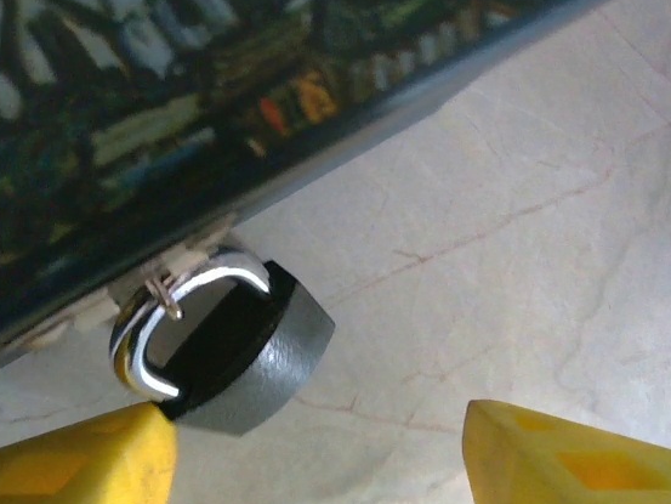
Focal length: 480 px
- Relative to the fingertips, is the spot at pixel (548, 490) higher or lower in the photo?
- Lower
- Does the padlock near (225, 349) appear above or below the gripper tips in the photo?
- Above
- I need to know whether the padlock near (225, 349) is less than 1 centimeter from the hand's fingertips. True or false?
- False
